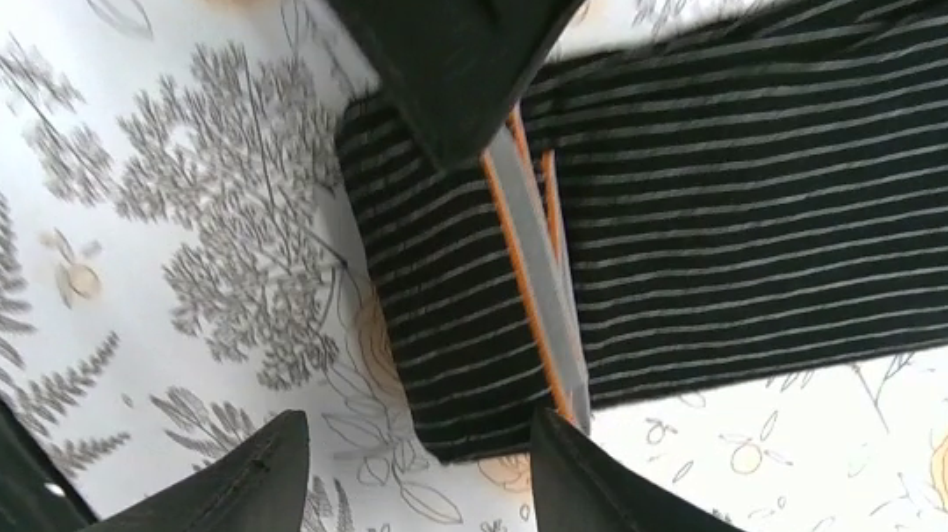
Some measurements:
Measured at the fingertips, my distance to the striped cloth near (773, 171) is 11 centimeters.
